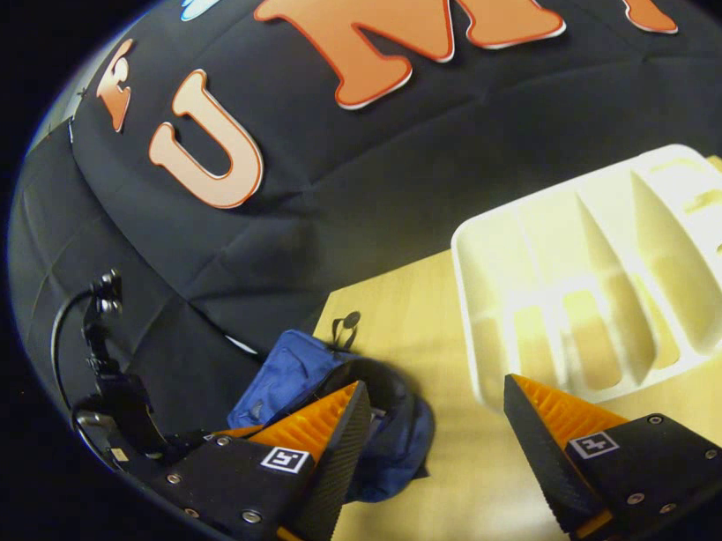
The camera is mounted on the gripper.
Report the depth value at the spot at pixel x=391, y=116. 37.0 centimetres
Who is nearer to the camera, the spot at pixel x=323, y=78 or the spot at pixel x=274, y=239? the spot at pixel x=323, y=78
Compare the depth of the spot at pixel x=398, y=70 and the spot at pixel x=260, y=137. Which is farther? the spot at pixel x=260, y=137
Work out which of the spot at pixel x=249, y=243 and the spot at pixel x=566, y=145 is closer to the camera. the spot at pixel x=566, y=145
Distance between the spot at pixel x=391, y=116 and the spot at pixel x=323, y=78 please 13.1 centimetres
distance the spot at pixel x=260, y=137 and the spot at pixel x=274, y=239 29.6 centimetres
